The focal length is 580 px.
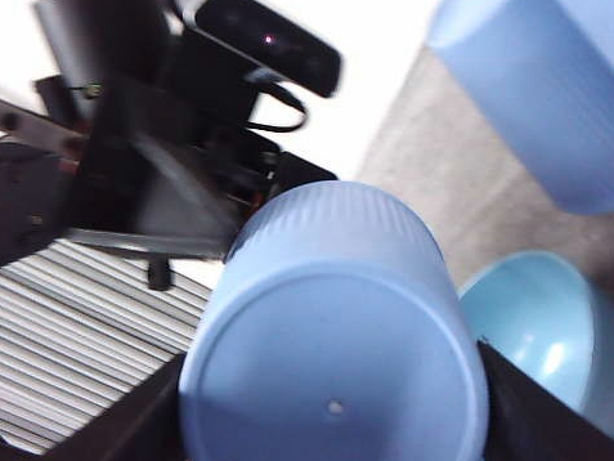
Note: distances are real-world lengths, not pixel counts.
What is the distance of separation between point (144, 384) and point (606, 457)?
76 mm

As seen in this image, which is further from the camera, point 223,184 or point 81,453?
point 223,184

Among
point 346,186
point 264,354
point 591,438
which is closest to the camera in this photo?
point 591,438

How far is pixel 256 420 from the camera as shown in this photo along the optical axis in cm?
10.4

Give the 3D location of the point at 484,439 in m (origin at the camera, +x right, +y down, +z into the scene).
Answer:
(0.031, 0.036, 0.100)

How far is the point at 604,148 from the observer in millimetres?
236

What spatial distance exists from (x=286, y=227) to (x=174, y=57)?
119mm

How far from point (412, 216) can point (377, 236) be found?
0.095 ft

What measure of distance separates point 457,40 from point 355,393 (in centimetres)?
17.4

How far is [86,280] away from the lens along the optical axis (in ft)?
3.15

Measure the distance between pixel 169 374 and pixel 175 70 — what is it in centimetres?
13.5

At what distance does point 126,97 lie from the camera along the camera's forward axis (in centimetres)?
19.1

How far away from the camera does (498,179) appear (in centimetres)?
45.4

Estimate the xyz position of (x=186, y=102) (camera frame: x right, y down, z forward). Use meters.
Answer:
(-0.044, -0.047, 0.216)

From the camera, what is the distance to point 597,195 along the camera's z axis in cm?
25.5

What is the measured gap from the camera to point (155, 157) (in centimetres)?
19.1

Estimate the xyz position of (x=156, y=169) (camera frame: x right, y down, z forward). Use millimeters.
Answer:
(-50, -20, 196)

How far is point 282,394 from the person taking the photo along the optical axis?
10.3 centimetres

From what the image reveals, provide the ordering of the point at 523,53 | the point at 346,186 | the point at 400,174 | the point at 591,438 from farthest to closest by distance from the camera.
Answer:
the point at 400,174 > the point at 523,53 > the point at 346,186 > the point at 591,438

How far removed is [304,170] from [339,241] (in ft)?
0.51

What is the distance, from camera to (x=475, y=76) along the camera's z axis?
0.785 ft

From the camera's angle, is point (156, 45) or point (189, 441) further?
point (156, 45)
